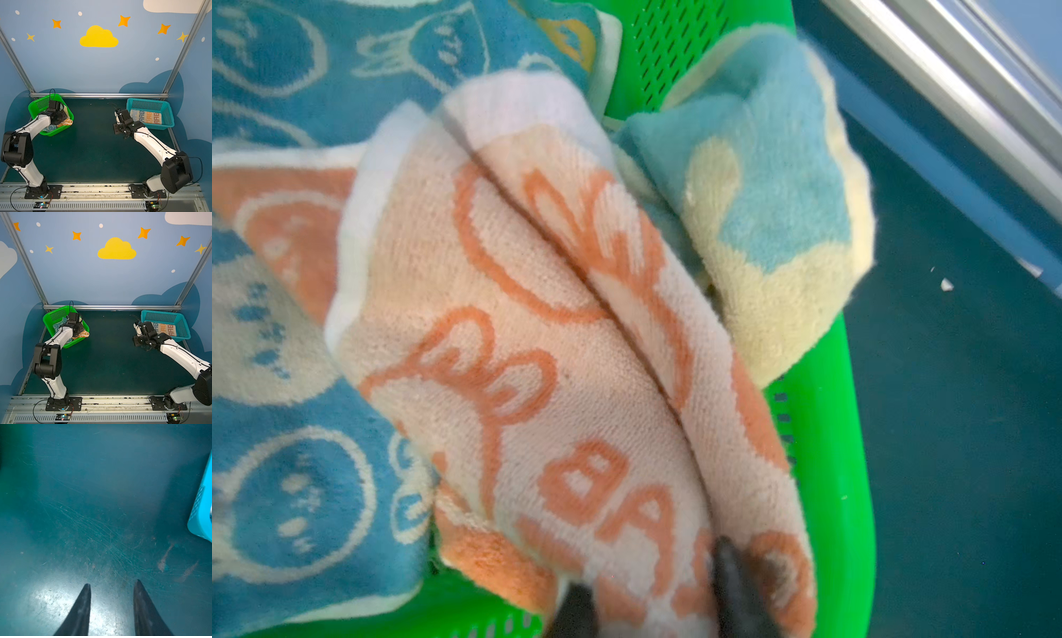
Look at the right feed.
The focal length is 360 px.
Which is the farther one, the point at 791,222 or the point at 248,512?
the point at 248,512

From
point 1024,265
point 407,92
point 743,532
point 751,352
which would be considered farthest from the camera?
point 1024,265

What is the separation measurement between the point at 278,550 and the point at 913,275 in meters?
0.376

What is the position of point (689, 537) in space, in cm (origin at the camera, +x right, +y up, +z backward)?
(1.2, -4.7, -8.0)

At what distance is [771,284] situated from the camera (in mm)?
91

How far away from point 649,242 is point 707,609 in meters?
0.080

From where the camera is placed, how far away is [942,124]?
0.758ft

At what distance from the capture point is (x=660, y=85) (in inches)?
6.77

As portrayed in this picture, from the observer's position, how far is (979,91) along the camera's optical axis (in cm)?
20.3

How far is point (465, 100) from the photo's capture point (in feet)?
0.323

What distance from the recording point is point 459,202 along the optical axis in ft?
0.316

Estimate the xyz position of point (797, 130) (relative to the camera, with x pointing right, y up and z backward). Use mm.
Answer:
(39, 43, -86)

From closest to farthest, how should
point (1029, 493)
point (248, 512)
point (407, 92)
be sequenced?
point (248, 512) < point (407, 92) < point (1029, 493)

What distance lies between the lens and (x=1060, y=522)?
0.258 meters

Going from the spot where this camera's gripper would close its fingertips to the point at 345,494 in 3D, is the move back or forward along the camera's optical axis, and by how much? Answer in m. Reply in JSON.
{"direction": "forward", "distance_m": 0.045}

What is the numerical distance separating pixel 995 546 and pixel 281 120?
1.547ft

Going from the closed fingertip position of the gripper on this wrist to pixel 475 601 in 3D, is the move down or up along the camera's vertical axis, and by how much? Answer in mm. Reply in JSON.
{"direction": "down", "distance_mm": 64}

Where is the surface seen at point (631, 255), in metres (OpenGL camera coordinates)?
(-0.001, 0.015, -0.092)

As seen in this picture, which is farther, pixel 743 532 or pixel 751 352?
pixel 751 352

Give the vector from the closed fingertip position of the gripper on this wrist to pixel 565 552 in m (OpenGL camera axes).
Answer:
(-0.022, 0.006, 0.012)

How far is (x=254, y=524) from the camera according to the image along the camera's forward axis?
0.416 feet

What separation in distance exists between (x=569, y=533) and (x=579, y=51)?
210 mm

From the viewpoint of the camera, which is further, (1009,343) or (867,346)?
(1009,343)

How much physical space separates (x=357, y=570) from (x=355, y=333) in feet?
0.315

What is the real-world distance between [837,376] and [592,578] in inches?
3.46

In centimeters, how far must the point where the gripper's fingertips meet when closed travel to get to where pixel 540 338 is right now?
5.9

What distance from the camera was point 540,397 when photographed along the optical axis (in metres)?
0.093
